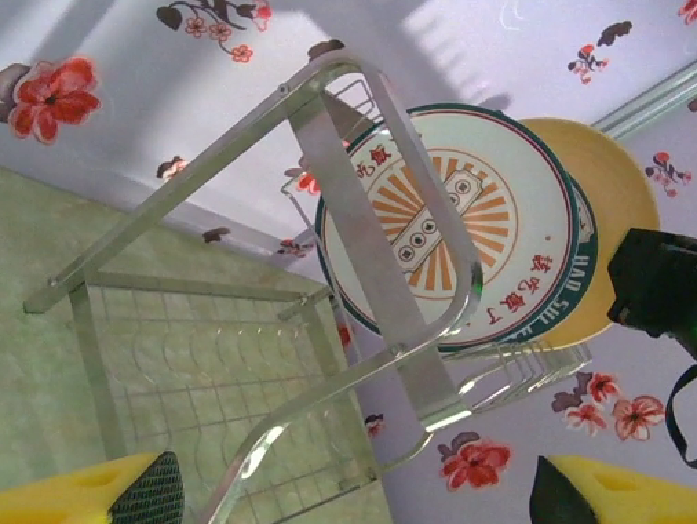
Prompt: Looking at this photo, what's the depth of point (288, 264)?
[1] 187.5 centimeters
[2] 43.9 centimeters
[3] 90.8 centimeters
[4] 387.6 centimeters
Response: 3

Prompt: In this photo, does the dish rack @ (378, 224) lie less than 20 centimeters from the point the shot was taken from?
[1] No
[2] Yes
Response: 1

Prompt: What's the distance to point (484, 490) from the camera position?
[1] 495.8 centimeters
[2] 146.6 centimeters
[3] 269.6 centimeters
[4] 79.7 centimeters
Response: 4

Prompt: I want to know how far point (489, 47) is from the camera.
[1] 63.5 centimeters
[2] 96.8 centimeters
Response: 1

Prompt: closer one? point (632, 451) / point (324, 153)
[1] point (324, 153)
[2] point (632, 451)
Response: 1

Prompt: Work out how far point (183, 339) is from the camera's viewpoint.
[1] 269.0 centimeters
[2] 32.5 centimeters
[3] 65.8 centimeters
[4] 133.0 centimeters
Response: 3

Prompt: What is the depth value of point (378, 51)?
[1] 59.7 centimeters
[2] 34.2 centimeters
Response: 1

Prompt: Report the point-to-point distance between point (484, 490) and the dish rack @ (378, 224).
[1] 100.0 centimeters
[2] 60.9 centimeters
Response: 2

